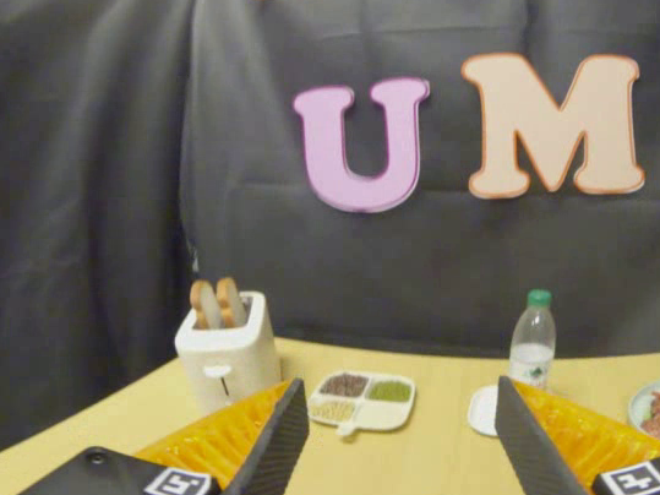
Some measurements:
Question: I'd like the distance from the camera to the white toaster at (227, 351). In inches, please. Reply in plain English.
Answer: Estimated at 20.7 inches.

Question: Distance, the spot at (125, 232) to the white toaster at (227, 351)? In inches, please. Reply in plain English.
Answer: Looks like 22.7 inches.

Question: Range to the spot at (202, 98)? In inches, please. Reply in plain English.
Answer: Estimated at 37.4 inches.

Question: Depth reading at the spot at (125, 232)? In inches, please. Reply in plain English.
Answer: I'd say 36.1 inches.

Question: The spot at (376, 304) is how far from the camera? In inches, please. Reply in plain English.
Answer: Looks like 32.1 inches.

